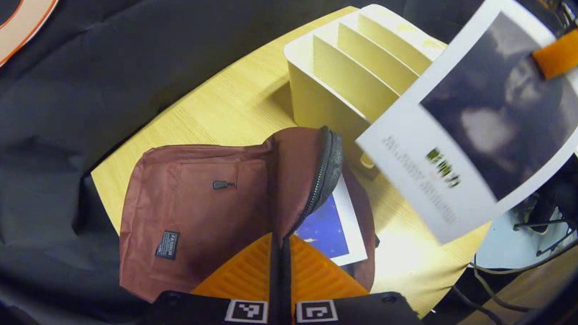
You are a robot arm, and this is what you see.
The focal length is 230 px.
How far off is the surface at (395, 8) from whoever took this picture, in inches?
34.4 in.
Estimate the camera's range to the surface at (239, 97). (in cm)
51.8 cm.
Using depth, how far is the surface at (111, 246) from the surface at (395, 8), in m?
1.597 m.
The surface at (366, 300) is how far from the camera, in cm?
7.1 cm.
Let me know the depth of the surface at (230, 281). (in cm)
9.2 cm.
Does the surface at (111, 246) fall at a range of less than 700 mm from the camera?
Yes.
